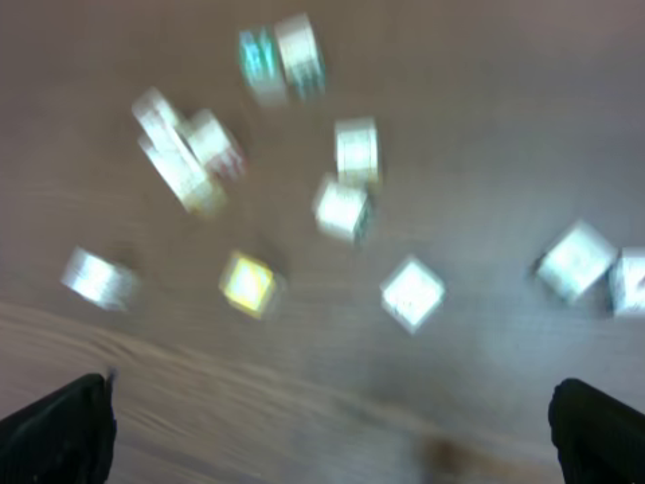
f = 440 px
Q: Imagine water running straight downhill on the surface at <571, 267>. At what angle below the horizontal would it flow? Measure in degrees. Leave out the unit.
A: 2
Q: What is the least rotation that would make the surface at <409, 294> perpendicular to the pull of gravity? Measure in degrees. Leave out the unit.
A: 2
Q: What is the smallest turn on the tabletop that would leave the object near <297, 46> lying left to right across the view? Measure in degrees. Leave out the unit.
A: 72
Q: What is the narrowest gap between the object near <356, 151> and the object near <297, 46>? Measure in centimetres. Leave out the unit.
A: 4.4
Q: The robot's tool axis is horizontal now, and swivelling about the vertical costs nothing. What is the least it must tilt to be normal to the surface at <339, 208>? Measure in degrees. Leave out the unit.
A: 86
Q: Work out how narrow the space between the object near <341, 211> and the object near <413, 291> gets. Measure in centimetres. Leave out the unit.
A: 3.9
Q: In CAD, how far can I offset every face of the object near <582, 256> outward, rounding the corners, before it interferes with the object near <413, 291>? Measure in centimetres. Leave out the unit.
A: 6.0
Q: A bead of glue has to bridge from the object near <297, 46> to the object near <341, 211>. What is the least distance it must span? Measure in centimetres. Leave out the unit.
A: 8.4
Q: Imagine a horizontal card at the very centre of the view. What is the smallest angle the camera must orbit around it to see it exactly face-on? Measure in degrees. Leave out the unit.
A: 22
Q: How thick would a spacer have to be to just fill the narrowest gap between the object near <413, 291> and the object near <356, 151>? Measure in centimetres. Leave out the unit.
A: 6.3
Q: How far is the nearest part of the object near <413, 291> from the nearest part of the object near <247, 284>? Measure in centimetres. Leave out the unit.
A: 7.9
